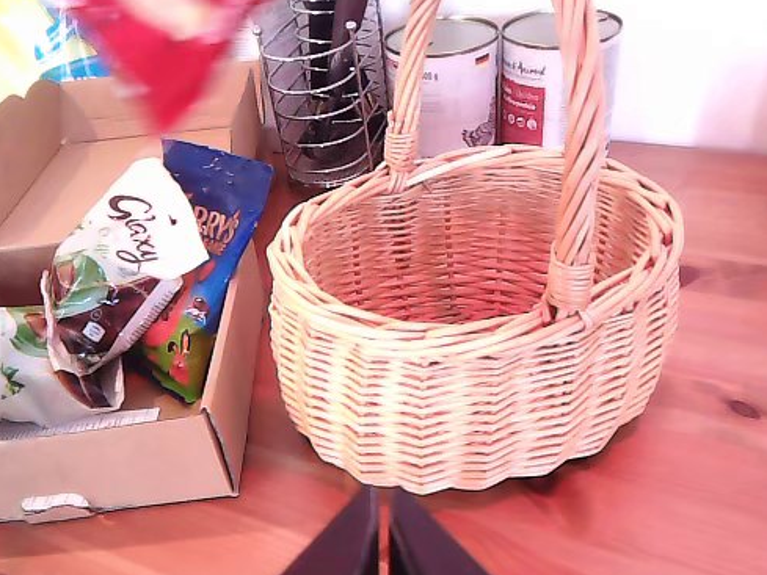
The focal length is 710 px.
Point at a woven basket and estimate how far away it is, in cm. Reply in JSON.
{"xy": [471, 373], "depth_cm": 30.0}
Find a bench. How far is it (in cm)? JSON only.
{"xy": [737, 499], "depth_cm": 36.3}
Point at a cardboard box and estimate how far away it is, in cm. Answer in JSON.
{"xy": [71, 488], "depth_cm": 38.2}
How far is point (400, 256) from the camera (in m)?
0.442
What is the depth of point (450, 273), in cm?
45.6
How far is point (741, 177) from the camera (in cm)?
61.0
